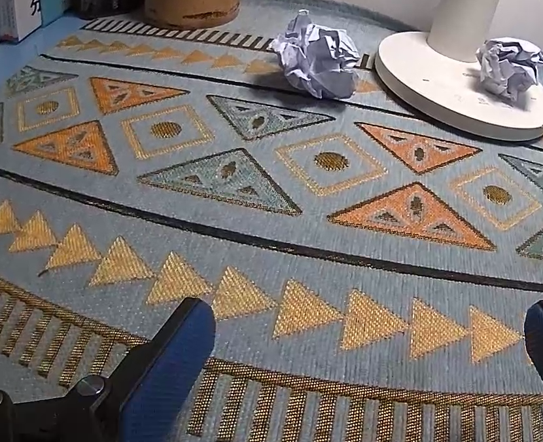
mat pixel = (305, 277)
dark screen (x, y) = No dark screen visible.
